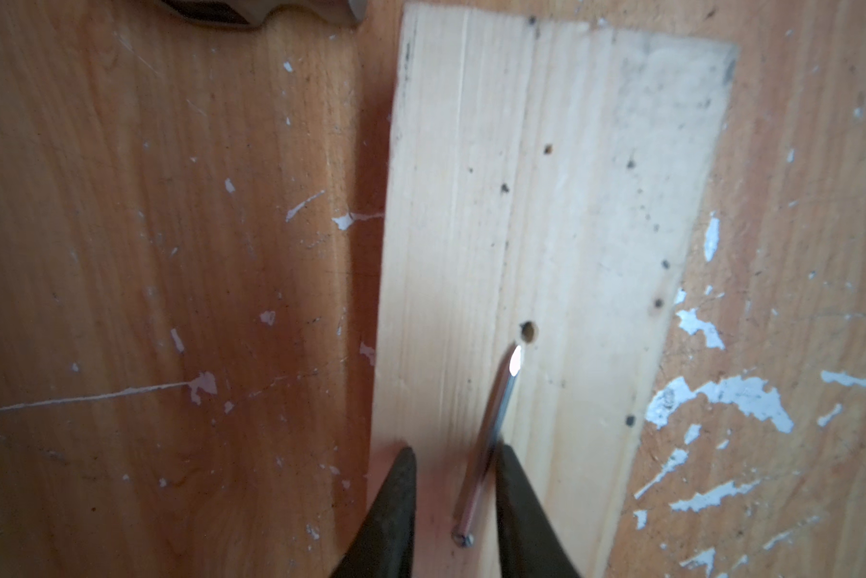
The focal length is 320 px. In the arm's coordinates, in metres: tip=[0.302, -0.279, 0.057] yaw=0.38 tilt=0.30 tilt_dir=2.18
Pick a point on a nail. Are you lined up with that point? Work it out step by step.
Nail: at (488, 440)
Going straight down, the gripper lands at: (456, 457)
Gap right in the picture ≈ 0.010 m
Gap up in the picture ≈ 0.007 m
Picture right, in the arm's axes = (cos(yaw), sin(yaw)) = (cos(0.38), sin(0.38)) = (0.929, 0.371)
Picture up, in the arm's axes = (-sin(yaw), cos(yaw)) = (-0.371, 0.929)
Move = gap right * picture right + gap up * picture up = 0.010 * (0.929, 0.371) + 0.007 * (-0.371, 0.929) = (0.007, 0.010) m
Target = tip + move = (0.302, -0.279) + (0.007, 0.010) = (0.309, -0.269) m
Length of the move = sqrt(0.007^2 + 0.010^2) = 0.012 m
Lined up (within 0.02 m)? 0.012 < 0.02, so yes
